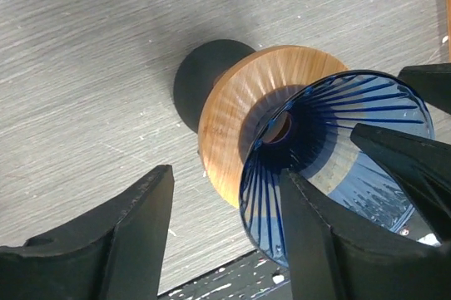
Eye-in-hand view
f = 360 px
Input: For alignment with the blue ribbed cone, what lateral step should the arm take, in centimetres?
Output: 4.7 right
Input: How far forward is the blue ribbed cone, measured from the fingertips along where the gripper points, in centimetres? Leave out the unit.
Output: 5.2
